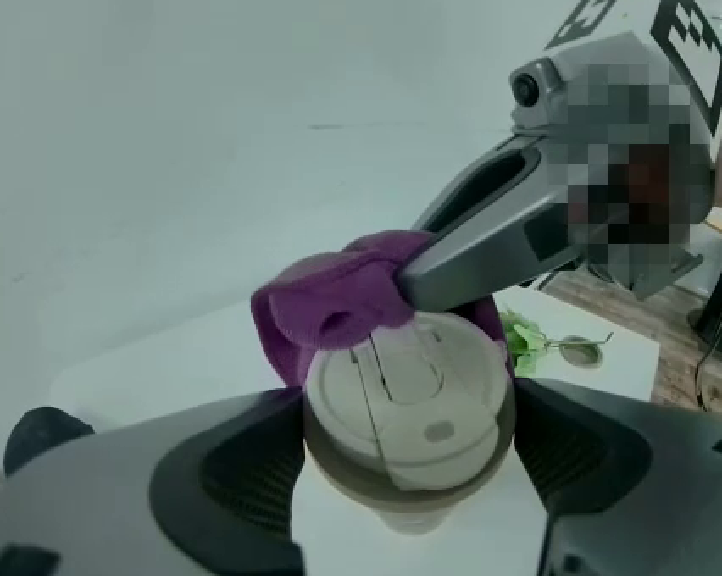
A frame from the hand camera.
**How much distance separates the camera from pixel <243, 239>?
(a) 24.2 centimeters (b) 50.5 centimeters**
b

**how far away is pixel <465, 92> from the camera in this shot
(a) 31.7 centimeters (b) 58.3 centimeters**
b

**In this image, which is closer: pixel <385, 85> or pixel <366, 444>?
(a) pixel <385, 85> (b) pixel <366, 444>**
b

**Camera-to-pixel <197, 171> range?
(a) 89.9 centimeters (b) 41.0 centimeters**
b

